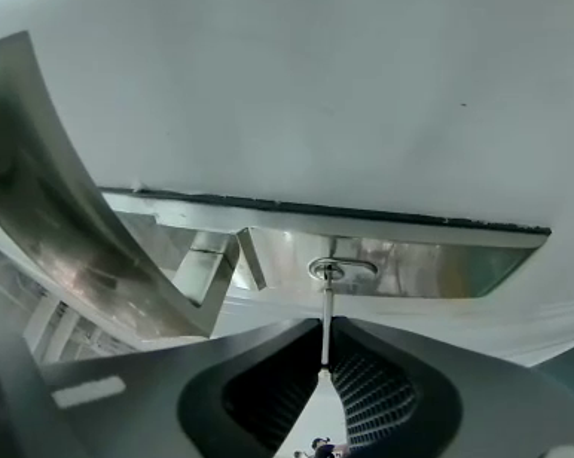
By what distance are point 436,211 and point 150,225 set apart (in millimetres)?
184

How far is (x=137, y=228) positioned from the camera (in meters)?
0.16

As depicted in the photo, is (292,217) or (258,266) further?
(258,266)

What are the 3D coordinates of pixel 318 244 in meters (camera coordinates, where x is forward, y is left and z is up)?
(0.133, -0.019, -0.009)

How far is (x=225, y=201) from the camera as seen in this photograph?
13.4 cm

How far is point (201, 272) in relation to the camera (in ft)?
0.48

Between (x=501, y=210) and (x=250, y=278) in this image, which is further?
(x=250, y=278)

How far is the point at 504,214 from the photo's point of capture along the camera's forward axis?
95 millimetres

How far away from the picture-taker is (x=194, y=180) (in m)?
0.13

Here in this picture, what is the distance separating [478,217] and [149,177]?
7.91 inches

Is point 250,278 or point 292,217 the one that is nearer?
point 292,217

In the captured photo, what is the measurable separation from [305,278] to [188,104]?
0.12 m

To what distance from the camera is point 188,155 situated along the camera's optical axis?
115 mm

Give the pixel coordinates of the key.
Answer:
(326, 338)

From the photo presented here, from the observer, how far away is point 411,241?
0.369 ft

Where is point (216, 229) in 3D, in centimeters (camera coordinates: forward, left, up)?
(13.1, 4.1, -0.1)

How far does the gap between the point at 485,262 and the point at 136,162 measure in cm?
23.0

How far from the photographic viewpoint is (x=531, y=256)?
0.327 ft
